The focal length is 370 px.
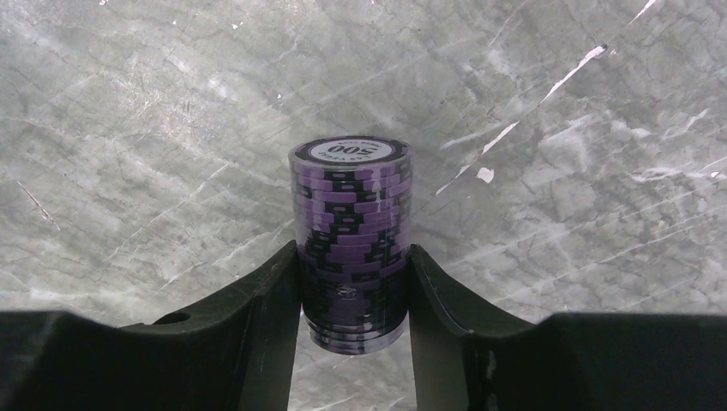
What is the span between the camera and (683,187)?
0.163m

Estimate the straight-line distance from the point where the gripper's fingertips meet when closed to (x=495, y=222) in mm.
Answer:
61

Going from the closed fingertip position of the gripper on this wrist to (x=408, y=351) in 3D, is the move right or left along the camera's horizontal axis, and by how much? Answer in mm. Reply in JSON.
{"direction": "right", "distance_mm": 25}

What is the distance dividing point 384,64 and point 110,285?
14.0 centimetres

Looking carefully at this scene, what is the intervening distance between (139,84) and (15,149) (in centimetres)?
5.0

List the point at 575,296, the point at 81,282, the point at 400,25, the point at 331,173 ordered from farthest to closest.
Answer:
1. the point at 575,296
2. the point at 81,282
3. the point at 400,25
4. the point at 331,173

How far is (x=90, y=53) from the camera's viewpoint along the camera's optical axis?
118 millimetres

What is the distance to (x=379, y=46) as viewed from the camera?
0.127 m

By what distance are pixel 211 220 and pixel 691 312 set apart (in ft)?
0.801

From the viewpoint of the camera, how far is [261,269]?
11.0 centimetres

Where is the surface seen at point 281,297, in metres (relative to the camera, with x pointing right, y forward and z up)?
(-0.025, 0.107, -0.027)

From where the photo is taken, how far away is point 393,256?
119 millimetres

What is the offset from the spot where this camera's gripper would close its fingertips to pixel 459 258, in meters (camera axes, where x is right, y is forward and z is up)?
(0.046, 0.016, -0.005)

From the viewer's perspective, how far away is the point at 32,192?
0.133 meters

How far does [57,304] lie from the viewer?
15.2 cm

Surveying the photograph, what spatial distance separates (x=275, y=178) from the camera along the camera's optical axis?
0.141m

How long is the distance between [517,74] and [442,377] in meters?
0.110

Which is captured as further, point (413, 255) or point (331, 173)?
point (413, 255)

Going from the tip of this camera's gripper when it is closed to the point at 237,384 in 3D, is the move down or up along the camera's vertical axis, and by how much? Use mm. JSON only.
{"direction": "down", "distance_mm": 17}

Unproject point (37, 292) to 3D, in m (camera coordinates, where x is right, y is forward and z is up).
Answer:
(-0.135, 0.149, -0.036)

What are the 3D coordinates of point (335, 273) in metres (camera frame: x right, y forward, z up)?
(-0.011, 0.116, -0.022)

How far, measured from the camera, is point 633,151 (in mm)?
154

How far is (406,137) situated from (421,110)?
0.037 feet

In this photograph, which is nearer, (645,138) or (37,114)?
(37,114)

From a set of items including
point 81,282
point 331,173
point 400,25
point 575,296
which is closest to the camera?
point 331,173

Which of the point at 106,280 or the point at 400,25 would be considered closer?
the point at 400,25

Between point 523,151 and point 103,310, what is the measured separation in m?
0.186
